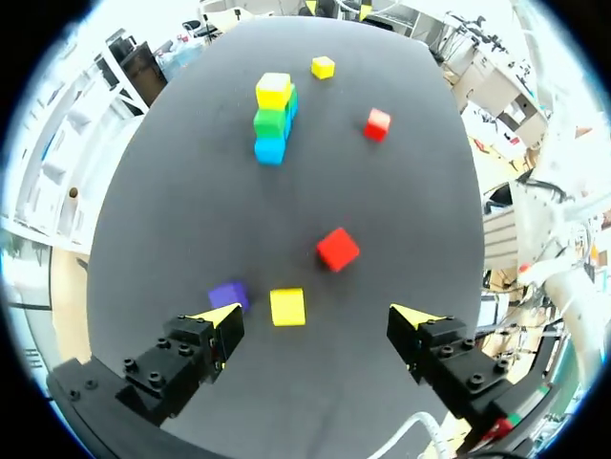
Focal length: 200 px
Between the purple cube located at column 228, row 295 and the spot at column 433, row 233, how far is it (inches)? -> 10.2 inches.
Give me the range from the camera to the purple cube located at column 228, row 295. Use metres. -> 0.180 metres.
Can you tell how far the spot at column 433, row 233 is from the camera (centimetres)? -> 23.7 centimetres.
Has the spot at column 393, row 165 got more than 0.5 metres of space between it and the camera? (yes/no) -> No.
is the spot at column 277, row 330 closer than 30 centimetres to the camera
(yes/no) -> Yes.
